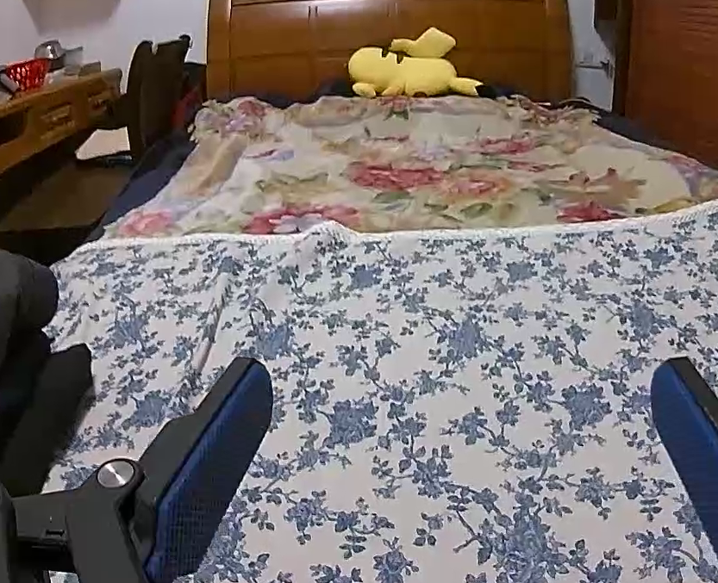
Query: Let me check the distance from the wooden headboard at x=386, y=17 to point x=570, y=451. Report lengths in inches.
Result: 68.7 inches
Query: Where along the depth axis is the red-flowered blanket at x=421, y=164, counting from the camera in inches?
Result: 48.9 inches
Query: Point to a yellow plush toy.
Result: x=412, y=66
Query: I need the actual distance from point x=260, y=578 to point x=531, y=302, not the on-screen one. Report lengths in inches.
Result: 18.0 inches
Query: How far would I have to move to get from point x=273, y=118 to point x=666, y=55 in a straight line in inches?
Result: 48.4 inches
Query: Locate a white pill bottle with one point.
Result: I can't tell, because I don't see any white pill bottle.
